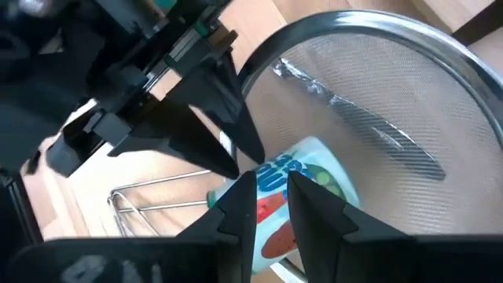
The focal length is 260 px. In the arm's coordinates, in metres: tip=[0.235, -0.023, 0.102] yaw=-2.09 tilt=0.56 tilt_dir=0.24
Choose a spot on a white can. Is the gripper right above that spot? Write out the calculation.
White can: at (308, 158)
Where the gripper would land: (314, 168)
Error right in the picture ≈ 0.005 m, after correcting for the viewing angle (in raw pixels, the point is left of the landing spot)
Error up in the picture ≈ 0.010 m
Picture right, in the arm's axes = (cos(yaw), sin(yaw)) = (cos(-2.09), sin(-2.09)) = (-0.496, -0.868)
Picture up, in the arm's axes = (-sin(yaw), cos(yaw)) = (0.868, -0.496)
Move = error right × picture right + error up × picture up = 0.005 × (-0.496, -0.868) + 0.010 × (0.868, -0.496) = (0.006, -0.009) m
New position = tip + move = (0.235, -0.023) + (0.006, -0.009) = (0.241, -0.032) m
Distance to move = √(0.006² + (-0.009)²) = 0.011 m
Lined up (within 0.02 m)? 0.011 < 0.02, so yes
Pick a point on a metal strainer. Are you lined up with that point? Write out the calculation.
Metal strainer: at (416, 77)
Where the gripper would land: (314, 168)
Error right in the picture ≈ 0.069 m
Error up in the picture ≈ 0.063 m
Picture right, in the arm's axes = (cos(yaw), sin(yaw)) = (cos(-2.09), sin(-2.09)) = (-0.496, -0.868)
Picture up, in the arm's axes = (-sin(yaw), cos(yaw)) = (0.868, -0.496)
Move = error right × picture right + error up × picture up = 0.069 × (-0.496, -0.868) + 0.063 × (0.868, -0.496) = (0.020, -0.091) m
New position = tip + move = (0.235, -0.023) + (0.020, -0.091) = (0.255, -0.114) m
Distance to move = √(0.020² + (-0.091)²) = 0.093 m
Lined up (within 0.02 m)? 0.093 ≥ 0.02, so no
